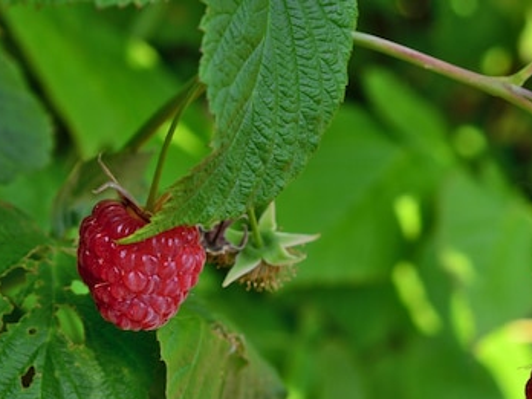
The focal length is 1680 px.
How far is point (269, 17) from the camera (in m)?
0.25
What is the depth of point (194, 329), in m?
0.26
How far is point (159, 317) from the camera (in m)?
0.25
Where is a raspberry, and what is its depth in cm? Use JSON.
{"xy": [136, 266], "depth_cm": 25.0}
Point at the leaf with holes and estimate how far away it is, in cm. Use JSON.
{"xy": [28, 372], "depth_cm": 26.1}
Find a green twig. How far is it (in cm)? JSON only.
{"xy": [509, 97], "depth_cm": 26.4}
